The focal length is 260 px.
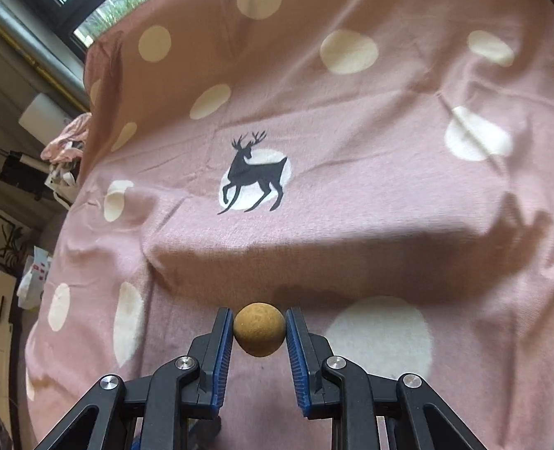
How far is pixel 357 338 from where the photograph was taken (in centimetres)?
13.0

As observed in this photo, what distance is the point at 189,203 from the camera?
21.4cm

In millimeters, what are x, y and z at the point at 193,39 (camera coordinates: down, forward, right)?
(-288, 300, -119)

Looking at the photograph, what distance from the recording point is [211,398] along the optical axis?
0.203ft

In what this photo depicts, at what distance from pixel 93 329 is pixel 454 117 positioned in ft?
1.27

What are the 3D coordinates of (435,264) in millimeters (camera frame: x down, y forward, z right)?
(19, 117, 86)

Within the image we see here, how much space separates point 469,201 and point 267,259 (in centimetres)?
12.4

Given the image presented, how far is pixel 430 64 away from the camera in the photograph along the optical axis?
193mm

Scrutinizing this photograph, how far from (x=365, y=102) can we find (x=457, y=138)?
0.09m

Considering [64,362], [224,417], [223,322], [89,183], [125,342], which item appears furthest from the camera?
[89,183]

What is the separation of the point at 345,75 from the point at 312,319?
0.24 metres

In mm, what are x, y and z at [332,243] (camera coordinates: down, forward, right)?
(9, 134, 30)

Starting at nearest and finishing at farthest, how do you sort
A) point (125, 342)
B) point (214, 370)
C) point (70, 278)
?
1. point (214, 370)
2. point (125, 342)
3. point (70, 278)

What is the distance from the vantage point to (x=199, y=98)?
331mm

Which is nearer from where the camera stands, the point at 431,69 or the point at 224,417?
the point at 224,417

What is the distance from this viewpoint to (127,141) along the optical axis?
37.5 cm

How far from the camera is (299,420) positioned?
0.378 feet

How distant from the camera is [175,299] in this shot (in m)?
0.17

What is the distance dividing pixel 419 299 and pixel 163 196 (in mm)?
219

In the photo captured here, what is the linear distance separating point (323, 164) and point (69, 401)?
0.36 m

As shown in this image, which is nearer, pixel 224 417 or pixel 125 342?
pixel 224 417

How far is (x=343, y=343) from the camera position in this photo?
131mm

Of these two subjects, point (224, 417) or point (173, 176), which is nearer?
point (224, 417)
